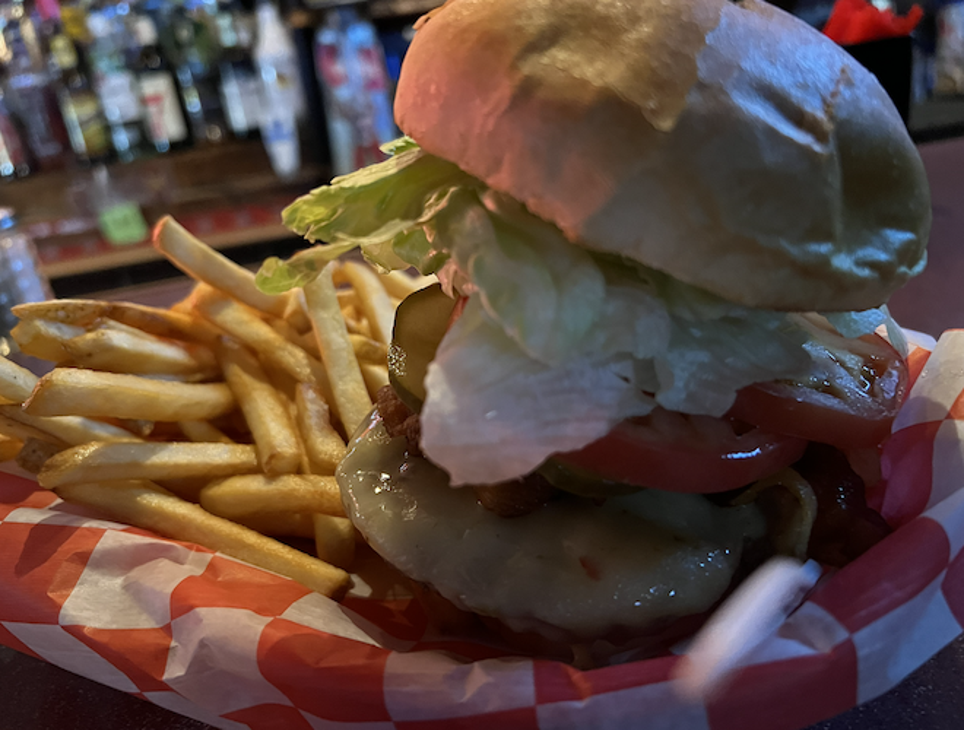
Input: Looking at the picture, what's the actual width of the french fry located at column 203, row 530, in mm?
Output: I'd put it at 9 mm.
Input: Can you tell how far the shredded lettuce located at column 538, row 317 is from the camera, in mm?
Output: 209 mm.
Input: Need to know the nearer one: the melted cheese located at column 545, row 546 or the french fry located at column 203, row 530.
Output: That's the melted cheese.
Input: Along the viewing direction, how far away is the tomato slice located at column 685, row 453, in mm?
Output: About 227 mm.
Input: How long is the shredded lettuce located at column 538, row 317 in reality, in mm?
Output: Somewhere around 117 mm.
